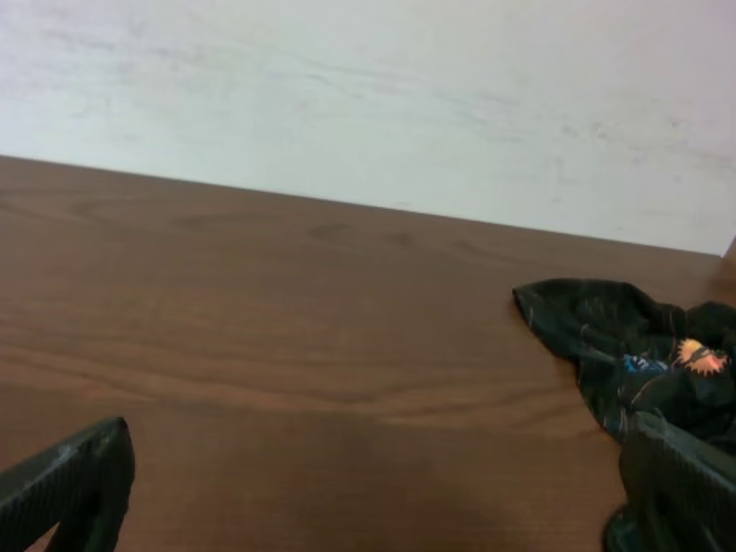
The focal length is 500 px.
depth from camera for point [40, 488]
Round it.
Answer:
Around 0.07m.
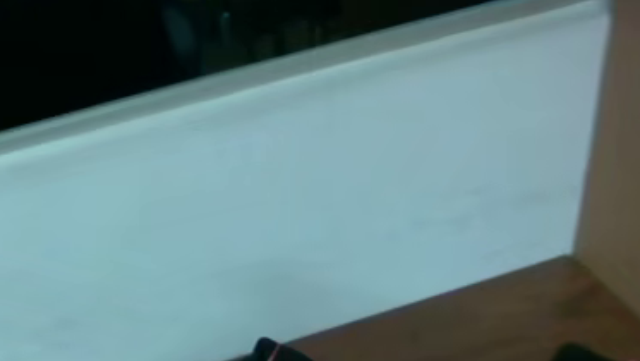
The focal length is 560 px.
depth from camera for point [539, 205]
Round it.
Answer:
Around 0.77m.
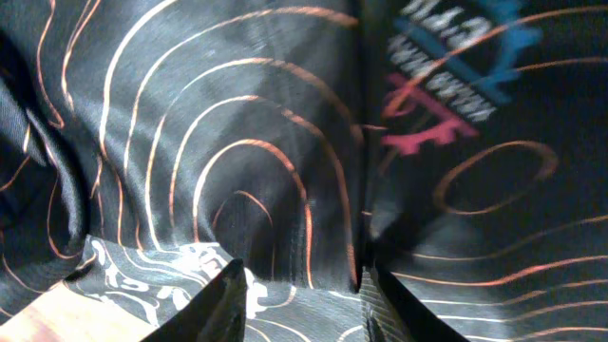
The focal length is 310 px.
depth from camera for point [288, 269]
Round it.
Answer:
Around 0.11m.
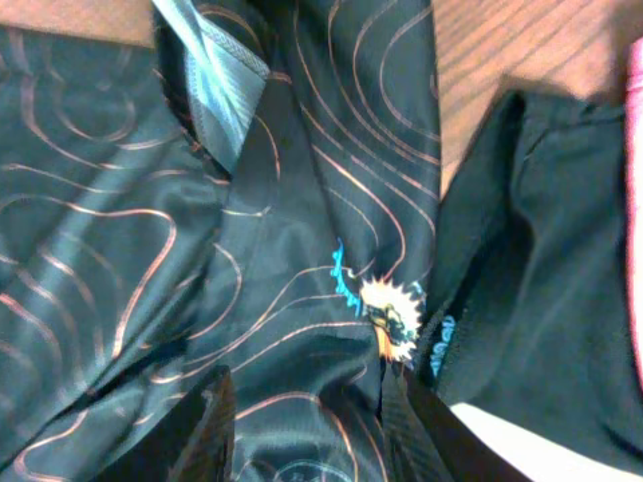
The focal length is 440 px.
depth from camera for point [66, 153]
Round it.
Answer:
Around 0.20m.
